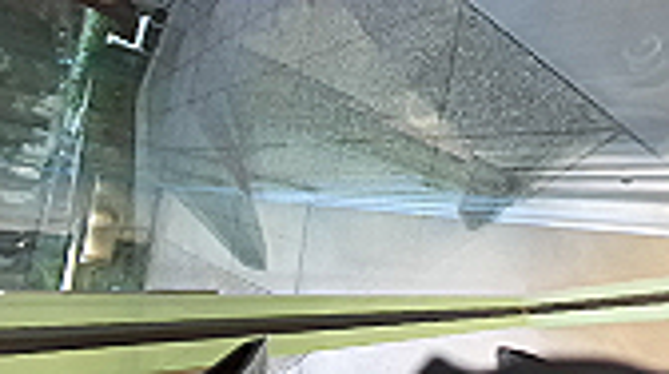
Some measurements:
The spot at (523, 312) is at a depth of 97.3 cm.
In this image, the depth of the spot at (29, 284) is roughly 25.9 cm.
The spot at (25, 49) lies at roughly 31.9 cm from the camera.
